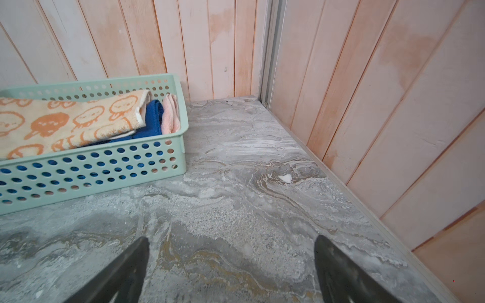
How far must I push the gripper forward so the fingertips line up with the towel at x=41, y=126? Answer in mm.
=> 196 millimeters
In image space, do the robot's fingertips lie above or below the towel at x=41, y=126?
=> below
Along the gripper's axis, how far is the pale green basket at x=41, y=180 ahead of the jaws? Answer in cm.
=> 10.9 centimeters
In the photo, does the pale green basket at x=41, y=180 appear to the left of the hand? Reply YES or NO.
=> YES
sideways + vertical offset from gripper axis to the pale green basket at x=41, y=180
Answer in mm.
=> left by 231 millimeters / down by 38 millimeters
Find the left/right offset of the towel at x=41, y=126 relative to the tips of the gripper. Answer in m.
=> left by 0.299 meters
